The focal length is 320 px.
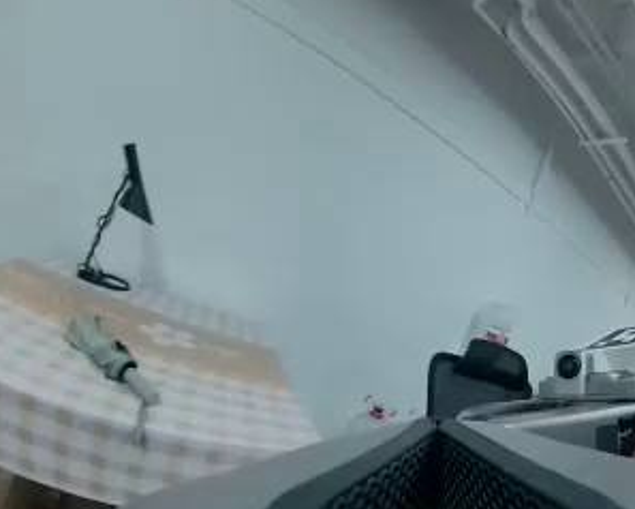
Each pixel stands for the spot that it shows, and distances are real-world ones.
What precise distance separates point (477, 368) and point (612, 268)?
9.455 ft

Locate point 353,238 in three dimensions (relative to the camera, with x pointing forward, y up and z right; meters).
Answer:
(1.778, 0.088, 0.193)

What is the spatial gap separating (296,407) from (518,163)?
2198 mm

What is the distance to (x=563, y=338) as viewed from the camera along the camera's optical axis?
2.375 metres

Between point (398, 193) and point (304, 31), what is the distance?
3.399 feet

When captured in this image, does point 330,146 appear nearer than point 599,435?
No

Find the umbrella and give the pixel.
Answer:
[105,349]

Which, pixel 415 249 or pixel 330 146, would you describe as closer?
pixel 330 146

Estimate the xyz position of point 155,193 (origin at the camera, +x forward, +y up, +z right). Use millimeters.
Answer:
(1520, 272, -754)

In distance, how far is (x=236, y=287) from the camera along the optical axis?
65.01 inches

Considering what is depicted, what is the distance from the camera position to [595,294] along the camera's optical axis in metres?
2.463

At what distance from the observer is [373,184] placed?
5.817 ft

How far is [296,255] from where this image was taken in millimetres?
1710

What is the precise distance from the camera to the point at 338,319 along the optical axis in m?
1.802

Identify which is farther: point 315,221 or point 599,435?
point 315,221

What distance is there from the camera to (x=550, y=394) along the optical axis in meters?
0.158

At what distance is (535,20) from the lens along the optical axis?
1258mm

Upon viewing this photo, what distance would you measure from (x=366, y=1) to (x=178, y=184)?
4.730 feet
